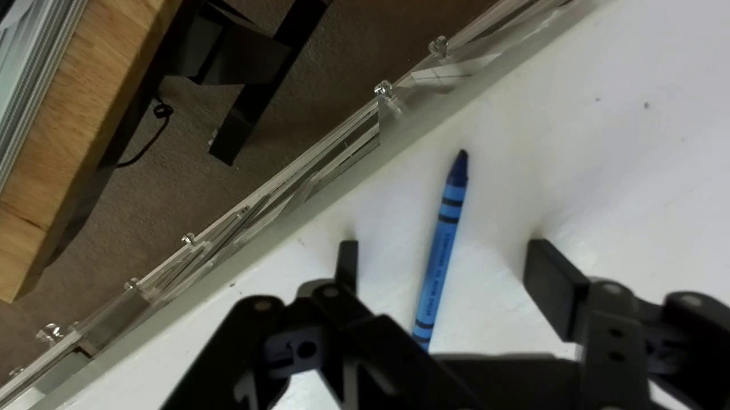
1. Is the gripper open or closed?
It's open.
2. Which is closer to where the photo was taken from, pixel 195,122 or the blue crayon at 441,258?
Looks like the blue crayon at 441,258.
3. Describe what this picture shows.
A blue crayon lies on a white tabletop between the black fingers of a gripper, with a clear plastic edging along the table and a wooden surface and brown floor beyond it.
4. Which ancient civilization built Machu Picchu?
The Inca.
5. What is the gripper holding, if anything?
Nothing.
6. how far apart the blue crayon at 441,258 and pixel 201,357
Roughly is fine.
4 inches or so.
7. Which is the far one, pixel 124,216 or pixel 26,107?
Pixel 124,216, by depth.
